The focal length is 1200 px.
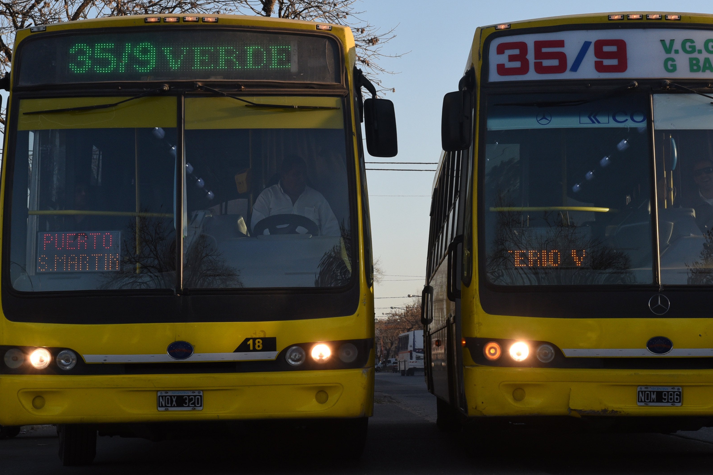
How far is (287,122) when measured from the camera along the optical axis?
8802mm

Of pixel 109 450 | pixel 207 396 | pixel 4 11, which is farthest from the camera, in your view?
pixel 4 11

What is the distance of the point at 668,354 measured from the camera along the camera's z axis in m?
8.16

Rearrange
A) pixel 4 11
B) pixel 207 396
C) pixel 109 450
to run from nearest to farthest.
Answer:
1. pixel 207 396
2. pixel 109 450
3. pixel 4 11

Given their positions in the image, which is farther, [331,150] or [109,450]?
[109,450]

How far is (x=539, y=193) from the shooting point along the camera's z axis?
854 cm

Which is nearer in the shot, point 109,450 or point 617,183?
point 617,183

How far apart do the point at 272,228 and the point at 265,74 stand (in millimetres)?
1183

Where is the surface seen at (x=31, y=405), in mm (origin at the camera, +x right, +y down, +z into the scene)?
(-2219, 1149, 8361)

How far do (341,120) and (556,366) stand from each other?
7.78 feet

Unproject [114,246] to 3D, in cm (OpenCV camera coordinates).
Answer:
(-171, 6, 859)

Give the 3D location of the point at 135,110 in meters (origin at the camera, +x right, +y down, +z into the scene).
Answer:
(-1.61, -0.93, 8.83)

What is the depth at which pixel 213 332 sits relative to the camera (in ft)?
27.4

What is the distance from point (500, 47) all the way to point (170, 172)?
8.45 feet

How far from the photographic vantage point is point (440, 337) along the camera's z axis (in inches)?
457

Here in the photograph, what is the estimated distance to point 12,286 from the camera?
8.52 m

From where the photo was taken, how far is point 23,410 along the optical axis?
8.36 meters

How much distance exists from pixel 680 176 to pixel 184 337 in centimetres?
369

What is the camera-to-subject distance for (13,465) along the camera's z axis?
36.4 ft

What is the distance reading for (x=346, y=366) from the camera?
8405mm

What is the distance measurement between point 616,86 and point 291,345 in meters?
3.00

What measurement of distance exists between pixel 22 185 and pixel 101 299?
1.05 m

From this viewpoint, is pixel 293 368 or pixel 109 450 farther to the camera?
pixel 109 450
